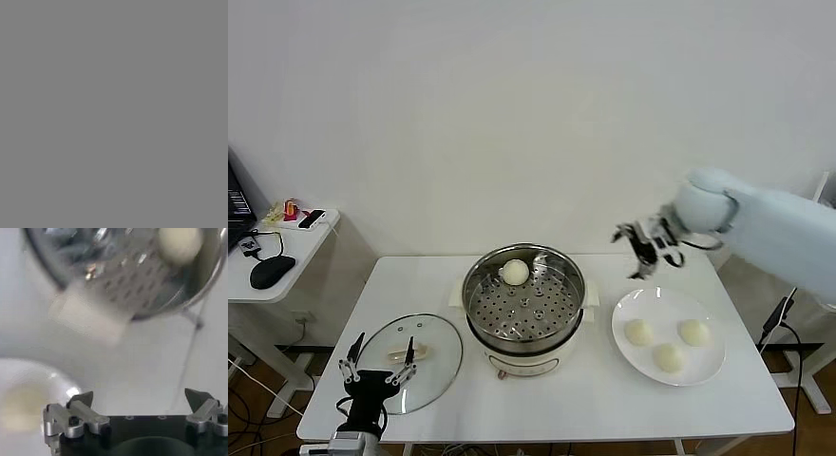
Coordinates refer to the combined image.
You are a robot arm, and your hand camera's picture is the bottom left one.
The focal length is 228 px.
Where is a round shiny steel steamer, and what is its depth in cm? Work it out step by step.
Location: (128, 260)
Edge pixels: (41, 266), (222, 266)
Apparent size = 222 - 41 = 181 px
Physical size ≈ 25.7 cm
Distance = focal length * physical size / apparent size = 228 * 25.7 / 181 = 32.4 cm
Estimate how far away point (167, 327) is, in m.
0.539
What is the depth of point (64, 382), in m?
0.416
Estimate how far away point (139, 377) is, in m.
0.502
